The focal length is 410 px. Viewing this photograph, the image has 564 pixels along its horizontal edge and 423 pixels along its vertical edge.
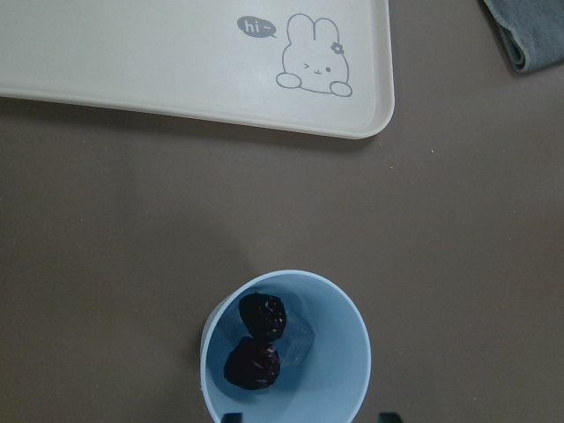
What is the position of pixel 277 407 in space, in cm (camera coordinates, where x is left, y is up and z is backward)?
(0.3, -10.5, -22.2)

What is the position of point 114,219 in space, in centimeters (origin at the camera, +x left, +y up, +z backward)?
(9.9, -0.3, -24.1)

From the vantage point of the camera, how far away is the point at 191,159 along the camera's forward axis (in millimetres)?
263

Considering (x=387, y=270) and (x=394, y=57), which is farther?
(x=394, y=57)

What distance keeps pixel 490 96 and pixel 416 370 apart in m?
0.239

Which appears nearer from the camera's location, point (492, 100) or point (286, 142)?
point (286, 142)

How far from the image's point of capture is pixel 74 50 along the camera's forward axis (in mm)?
251

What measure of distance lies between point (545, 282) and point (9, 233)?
0.385 metres

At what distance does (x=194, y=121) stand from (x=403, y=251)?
17.3 centimetres

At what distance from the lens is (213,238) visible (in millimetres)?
257

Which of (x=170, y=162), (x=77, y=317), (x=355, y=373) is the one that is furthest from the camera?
(x=170, y=162)

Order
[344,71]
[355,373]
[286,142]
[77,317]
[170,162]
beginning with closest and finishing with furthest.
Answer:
[355,373] → [77,317] → [170,162] → [286,142] → [344,71]

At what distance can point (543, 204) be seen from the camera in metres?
0.351

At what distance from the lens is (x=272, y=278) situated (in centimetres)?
19.2

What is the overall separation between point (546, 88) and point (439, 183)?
0.544ft

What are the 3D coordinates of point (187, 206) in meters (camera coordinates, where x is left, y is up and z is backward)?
(0.059, 0.005, -0.256)

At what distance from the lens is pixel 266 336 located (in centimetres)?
22.6

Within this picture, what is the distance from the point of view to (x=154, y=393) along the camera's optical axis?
0.231 meters

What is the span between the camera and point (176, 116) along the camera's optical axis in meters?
0.264

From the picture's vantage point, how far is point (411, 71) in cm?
33.3

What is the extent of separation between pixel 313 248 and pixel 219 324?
79 mm

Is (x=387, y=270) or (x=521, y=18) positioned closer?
(x=387, y=270)

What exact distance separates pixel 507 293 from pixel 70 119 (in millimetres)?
334
